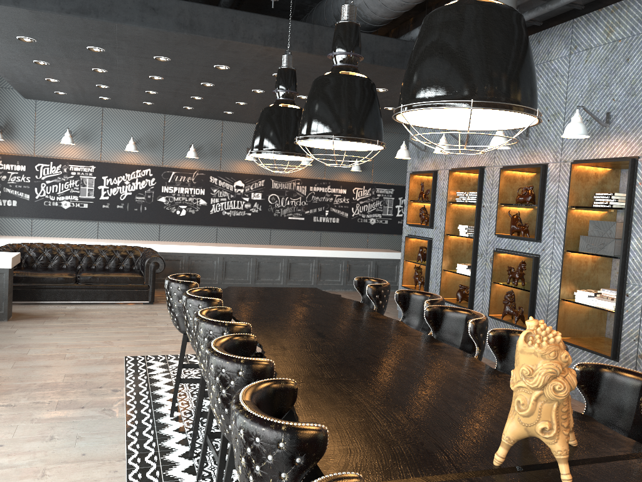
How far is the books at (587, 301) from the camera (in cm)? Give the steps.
Edge pixels: (574, 300), (596, 301)
Physical size ≈ 21.3 cm
Size in the image = sqrt((596 - 574)^2 + (301 - 300)^2) = 22 px
Focal length ≈ 560 px
Depth = focal length * physical size / size in the image = 560 * 21.3 / 22 = 542.2 cm
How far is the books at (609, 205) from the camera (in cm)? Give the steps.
Edge pixels: (593, 204), (625, 205)
Physical size ≈ 30.8 cm
Size in the image = sqrt((625 - 593)^2 + (205 - 204)^2) = 32 px
Depth = focal length * physical size / size in the image = 560 * 30.8 / 32 = 539.0 cm
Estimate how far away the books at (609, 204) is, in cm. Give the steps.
Edge pixels: (593, 204), (625, 204)
Physical size ≈ 30.7 cm
Size in the image = 625 - 593 = 32 px
Depth = focal length * physical size / size in the image = 560 * 30.7 / 32 = 537.2 cm
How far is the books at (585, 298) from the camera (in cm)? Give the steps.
Edge pixels: (574, 295), (595, 298)
Physical size ≈ 20.3 cm
Size in the image = sqrt((595 - 574)^2 + (298 - 295)^2) = 21 px
Depth = focal length * physical size / size in the image = 560 * 20.3 / 21 = 541.3 cm
